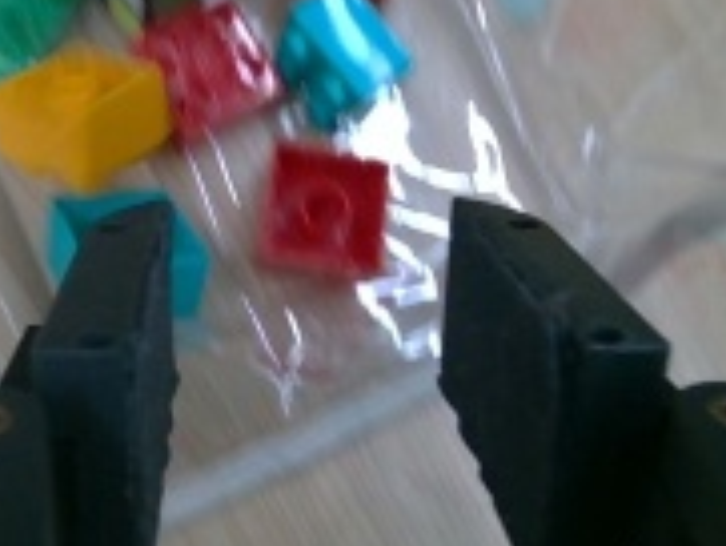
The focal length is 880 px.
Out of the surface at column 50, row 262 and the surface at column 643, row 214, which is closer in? surface at column 50, row 262
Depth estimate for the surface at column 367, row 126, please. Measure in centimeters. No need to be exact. 26
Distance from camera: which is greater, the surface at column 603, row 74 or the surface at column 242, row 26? surface at column 603, row 74
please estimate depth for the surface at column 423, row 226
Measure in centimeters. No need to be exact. 26
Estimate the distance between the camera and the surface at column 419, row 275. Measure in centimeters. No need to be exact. 25
